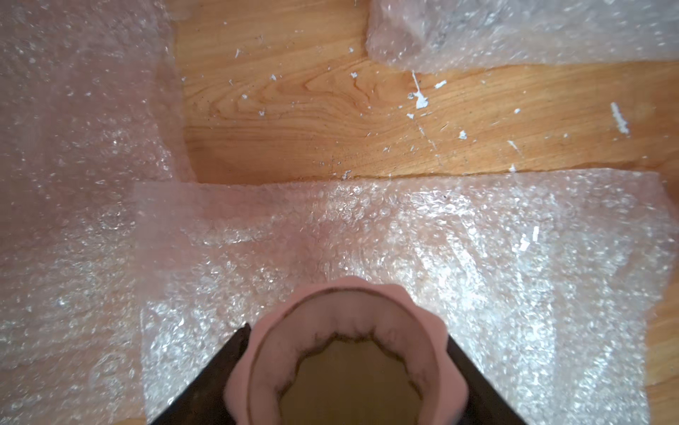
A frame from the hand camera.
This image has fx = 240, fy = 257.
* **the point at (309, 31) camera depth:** 18.7 cm
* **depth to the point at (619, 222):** 20.1 cm
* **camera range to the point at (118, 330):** 18.9 cm
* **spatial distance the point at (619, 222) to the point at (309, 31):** 29.6 cm
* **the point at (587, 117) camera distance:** 19.7 cm
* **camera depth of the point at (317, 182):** 19.1 cm
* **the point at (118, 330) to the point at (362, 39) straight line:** 29.1 cm
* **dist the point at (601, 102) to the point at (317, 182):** 24.3 cm
